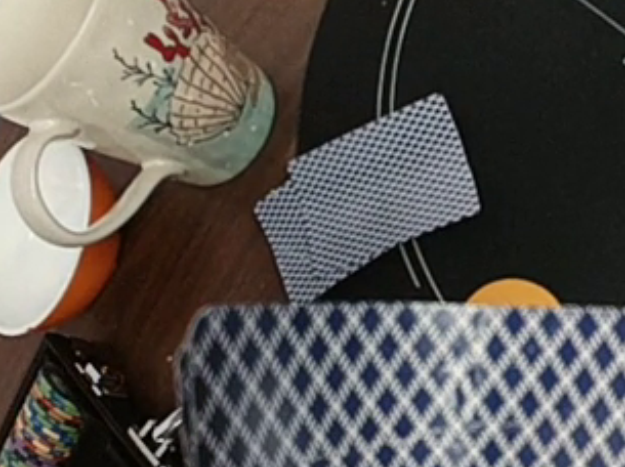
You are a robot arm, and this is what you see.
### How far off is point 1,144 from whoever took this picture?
Looking through the camera, point 1,144 is about 51.4cm away.

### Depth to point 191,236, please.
Point 191,236 appears at a camera distance of 37.9cm.

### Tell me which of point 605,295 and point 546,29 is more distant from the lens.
Of point 605,295 and point 546,29, the one farther from the camera is point 546,29.

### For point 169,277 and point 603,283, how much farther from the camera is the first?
Point 169,277 is farther from the camera than point 603,283 by 12.2cm.

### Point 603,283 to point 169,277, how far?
From point 603,283 to point 169,277 it is 23.2cm.

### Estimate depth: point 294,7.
The scene depth at point 294,7 is 38.5cm.

